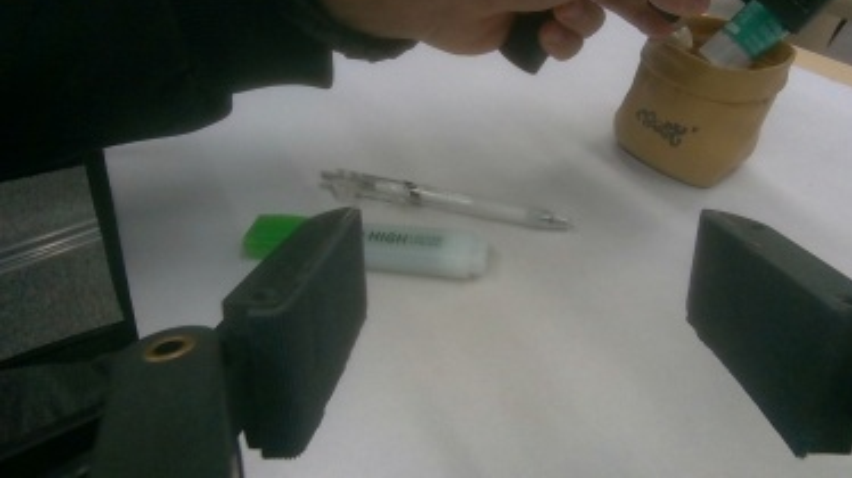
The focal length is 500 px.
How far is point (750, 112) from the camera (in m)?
0.26
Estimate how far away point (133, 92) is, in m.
0.20
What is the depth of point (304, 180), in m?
0.30
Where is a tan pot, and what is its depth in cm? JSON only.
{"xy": [693, 112], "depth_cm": 26.8}
